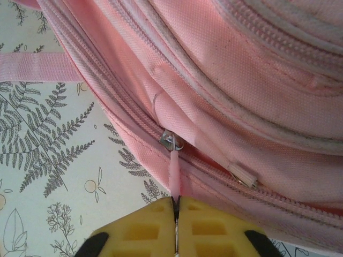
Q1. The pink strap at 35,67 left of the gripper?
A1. yes

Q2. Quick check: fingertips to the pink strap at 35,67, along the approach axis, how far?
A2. Roughly 4.0 in.

